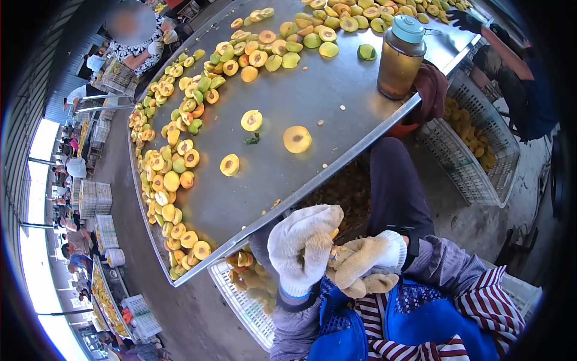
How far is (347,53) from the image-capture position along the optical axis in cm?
47.4

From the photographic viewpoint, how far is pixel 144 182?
2.120ft

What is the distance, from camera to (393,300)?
181mm

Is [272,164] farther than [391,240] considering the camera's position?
Yes

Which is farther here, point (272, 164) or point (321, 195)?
point (321, 195)

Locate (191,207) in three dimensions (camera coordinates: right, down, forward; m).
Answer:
(-0.349, 0.108, 0.623)

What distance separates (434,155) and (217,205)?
970 millimetres

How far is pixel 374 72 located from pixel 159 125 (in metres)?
0.952

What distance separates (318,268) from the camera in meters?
0.175

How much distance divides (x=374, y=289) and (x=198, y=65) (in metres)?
1.055

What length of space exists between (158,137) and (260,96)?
0.582m

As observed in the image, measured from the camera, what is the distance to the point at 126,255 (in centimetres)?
155.3

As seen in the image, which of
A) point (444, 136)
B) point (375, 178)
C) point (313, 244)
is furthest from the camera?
point (444, 136)

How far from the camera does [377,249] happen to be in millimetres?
190

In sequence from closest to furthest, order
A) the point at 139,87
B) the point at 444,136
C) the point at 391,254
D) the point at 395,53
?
the point at 391,254 → the point at 395,53 → the point at 444,136 → the point at 139,87

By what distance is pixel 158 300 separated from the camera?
1.273 metres

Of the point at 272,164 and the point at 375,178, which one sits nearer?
the point at 375,178

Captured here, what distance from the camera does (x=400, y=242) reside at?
0.685 feet

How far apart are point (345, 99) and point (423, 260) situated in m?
0.435

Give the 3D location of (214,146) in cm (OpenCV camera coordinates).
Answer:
(-24.1, -11.2, 60.1)

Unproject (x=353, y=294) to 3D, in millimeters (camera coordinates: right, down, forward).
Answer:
(82, 136, 176)

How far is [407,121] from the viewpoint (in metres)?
0.613

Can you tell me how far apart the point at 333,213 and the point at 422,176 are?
0.812 meters
